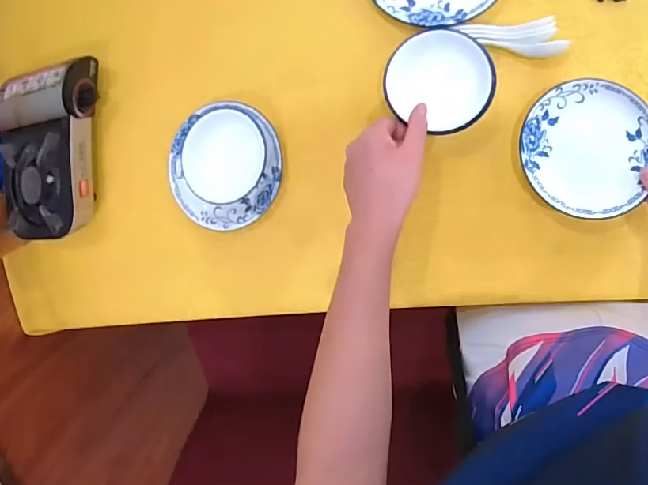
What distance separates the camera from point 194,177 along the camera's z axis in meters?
0.59

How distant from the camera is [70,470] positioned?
85.8 centimetres

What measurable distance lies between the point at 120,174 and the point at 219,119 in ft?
0.68

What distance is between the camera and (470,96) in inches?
18.46

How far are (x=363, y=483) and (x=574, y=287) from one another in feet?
1.23

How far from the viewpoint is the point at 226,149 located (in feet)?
1.86

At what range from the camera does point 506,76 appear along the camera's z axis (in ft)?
1.71

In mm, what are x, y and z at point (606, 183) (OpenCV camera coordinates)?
(304, -76, 471)

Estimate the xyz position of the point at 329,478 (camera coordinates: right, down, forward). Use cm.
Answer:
(-0.4, 18.4, 35.6)

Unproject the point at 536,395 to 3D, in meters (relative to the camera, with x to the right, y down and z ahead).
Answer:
(0.200, 0.146, 0.415)

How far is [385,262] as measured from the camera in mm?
445

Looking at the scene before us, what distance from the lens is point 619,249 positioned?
524mm

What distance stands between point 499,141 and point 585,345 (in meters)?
0.26

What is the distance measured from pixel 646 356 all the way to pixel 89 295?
795 millimetres

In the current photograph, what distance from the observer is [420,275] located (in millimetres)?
602

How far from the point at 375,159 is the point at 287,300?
0.27m

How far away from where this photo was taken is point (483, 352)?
22.18 inches

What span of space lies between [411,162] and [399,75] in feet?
0.33
